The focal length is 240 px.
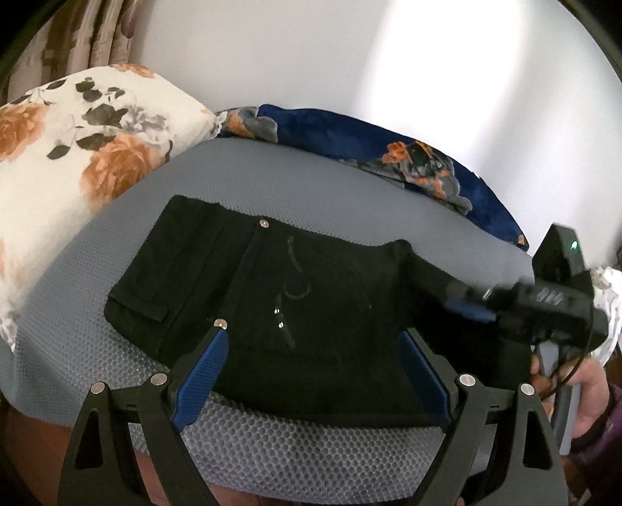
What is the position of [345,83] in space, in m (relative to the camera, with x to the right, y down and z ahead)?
(0.086, -0.454, 0.478)

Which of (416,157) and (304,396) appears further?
(416,157)

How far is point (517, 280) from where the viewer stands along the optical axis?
42.3cm

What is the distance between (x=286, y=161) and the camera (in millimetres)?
458

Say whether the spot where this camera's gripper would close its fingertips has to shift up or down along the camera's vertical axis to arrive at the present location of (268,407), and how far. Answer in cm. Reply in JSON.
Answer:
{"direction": "down", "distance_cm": 6.4}

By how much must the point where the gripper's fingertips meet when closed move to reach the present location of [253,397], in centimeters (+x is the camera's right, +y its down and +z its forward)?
(-3.9, 5.6, 1.0)

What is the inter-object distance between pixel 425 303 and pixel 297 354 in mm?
161

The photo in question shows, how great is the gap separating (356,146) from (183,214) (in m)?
0.437

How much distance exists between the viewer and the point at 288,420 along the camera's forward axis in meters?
0.145

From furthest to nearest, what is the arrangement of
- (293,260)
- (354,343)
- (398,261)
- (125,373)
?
(398,261) > (293,260) > (354,343) > (125,373)

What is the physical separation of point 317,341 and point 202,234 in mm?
136

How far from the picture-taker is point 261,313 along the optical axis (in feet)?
0.591

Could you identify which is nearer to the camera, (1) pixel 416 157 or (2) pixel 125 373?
(2) pixel 125 373

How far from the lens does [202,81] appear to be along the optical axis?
48.9 cm

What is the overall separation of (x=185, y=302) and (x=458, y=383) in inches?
6.76

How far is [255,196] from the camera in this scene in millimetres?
339

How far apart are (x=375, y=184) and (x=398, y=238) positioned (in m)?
0.190

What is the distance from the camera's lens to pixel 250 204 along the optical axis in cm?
32.2

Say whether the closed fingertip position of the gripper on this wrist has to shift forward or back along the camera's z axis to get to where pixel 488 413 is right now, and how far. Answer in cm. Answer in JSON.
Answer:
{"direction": "back", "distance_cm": 8.1}

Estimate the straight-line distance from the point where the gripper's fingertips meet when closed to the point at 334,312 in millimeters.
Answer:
82

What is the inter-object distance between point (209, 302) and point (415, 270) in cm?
23.8

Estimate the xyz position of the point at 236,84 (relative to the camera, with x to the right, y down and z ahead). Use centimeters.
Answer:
(-20.7, -49.1, 49.9)

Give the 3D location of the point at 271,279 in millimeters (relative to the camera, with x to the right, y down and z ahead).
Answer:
(-34, 14, 202)

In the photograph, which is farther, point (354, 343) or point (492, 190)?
point (492, 190)

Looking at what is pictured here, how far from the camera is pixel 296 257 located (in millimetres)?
228

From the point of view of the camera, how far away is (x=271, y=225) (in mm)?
240

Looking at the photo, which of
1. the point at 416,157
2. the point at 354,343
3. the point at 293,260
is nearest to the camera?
the point at 354,343
